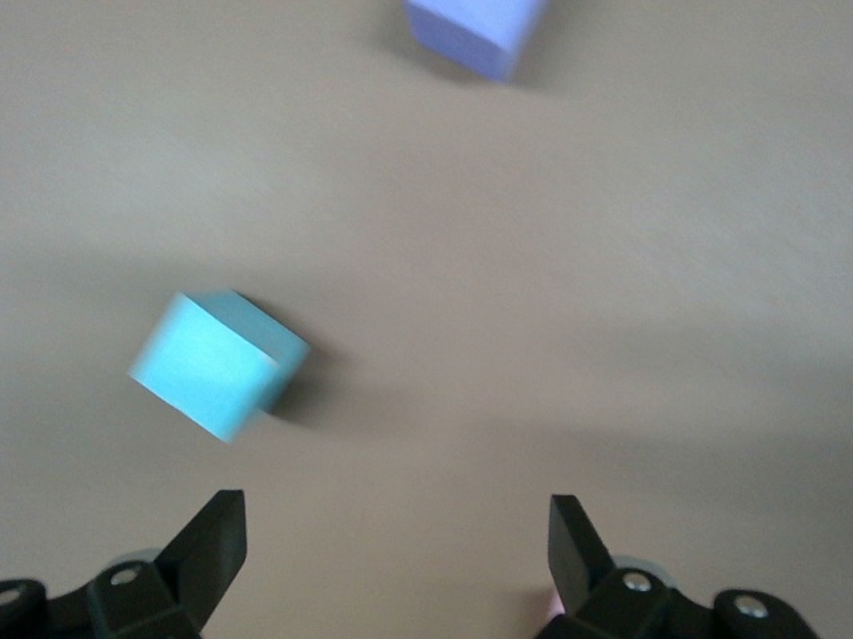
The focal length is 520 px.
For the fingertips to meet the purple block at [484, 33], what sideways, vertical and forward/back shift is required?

right by 1.5 inches, up by 7.8 inches, forward by 4.3 inches

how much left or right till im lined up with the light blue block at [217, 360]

left by 4.2 inches

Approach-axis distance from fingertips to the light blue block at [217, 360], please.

4.8 inches

